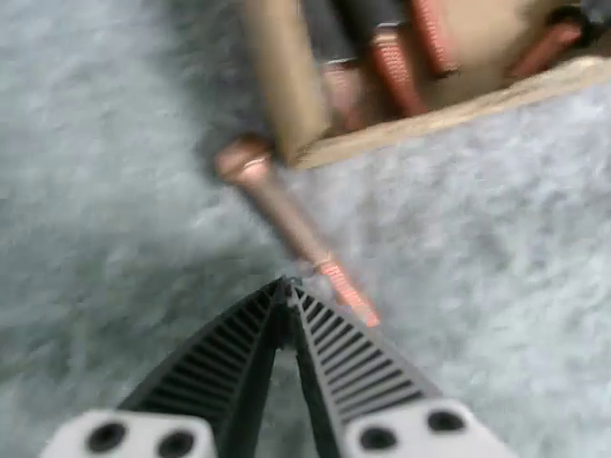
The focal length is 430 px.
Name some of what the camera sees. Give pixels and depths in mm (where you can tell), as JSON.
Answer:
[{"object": "cardboard box", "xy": [279, 85]}, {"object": "copper bolt", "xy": [286, 221], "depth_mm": 142}]

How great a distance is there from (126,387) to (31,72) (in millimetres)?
109

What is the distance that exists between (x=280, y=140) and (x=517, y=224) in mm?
93

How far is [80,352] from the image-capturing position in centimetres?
13.7

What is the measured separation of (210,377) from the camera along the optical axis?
90 mm

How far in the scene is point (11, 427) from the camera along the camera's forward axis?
13.3 cm

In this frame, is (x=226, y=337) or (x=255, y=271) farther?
(x=255, y=271)

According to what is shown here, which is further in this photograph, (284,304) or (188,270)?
(188,270)

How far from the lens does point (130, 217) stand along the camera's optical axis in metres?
0.143

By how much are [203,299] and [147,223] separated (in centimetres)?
3.1

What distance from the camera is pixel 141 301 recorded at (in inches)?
5.55

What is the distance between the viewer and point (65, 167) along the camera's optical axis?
142 millimetres

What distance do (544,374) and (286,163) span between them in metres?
0.119

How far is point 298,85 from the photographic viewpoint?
111 mm

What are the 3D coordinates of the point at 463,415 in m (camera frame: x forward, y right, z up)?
(0.073, 0.027, -0.032)

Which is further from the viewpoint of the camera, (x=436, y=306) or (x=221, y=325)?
(x=436, y=306)

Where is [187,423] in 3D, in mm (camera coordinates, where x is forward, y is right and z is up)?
(73, -20, -33)

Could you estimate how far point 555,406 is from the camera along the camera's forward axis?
0.154 metres
